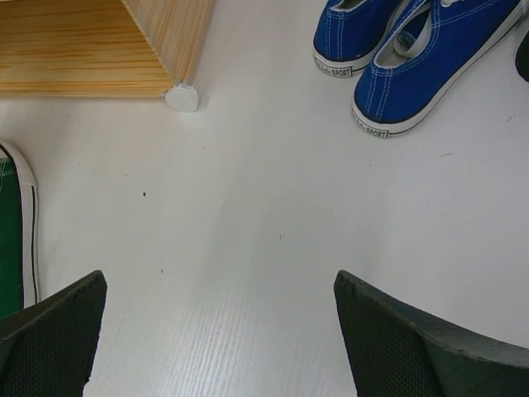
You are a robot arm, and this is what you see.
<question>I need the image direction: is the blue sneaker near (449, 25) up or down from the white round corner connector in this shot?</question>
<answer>up</answer>
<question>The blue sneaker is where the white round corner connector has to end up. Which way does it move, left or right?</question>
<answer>right</answer>
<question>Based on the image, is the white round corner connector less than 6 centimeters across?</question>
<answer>Yes</answer>
